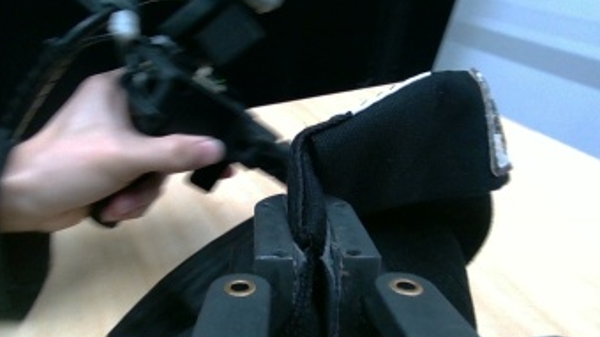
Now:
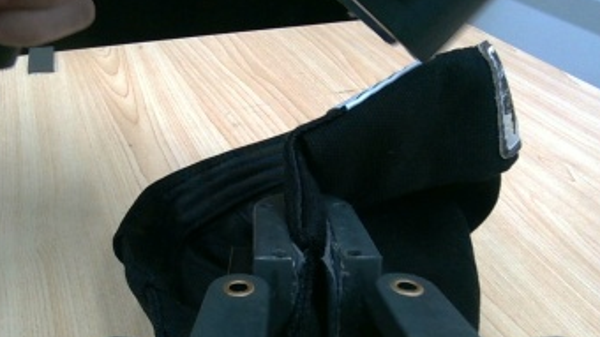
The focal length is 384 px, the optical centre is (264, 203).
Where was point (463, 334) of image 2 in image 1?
on the gripper
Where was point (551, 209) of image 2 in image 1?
[524, 272]
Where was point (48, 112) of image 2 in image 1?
hidden
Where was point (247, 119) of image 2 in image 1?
[233, 198]
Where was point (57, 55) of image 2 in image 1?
hidden
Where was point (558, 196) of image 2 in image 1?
[530, 259]
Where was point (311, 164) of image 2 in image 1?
moved
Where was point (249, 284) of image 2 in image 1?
on the gripper
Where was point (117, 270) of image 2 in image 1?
out of view
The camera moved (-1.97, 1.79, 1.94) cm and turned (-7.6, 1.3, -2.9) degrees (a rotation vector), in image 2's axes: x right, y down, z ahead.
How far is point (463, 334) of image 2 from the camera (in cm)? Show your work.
In image 1: it moves with the camera, so can't triangulate
Estimated depth: about 6.1 cm
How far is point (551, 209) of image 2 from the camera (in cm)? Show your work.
In image 1: (524, 272)
Lens distortion: small
Corrected for the turn = (524, 272) rotated by (7.6, -1.3, 2.9) degrees = (505, 232)
Parallax in x = 505 - 551 = -46 px
Pixels from centre = 505 - 264 = 241 px
Depth = (focal length * move right - pixels from centre * move ahead) / parallax = (384 * (-1.97) - 241 * 1.94) / (-46) = (-756.48 - 467.54) / (-46) = -1224.02 / (-46) = 26.6 cm
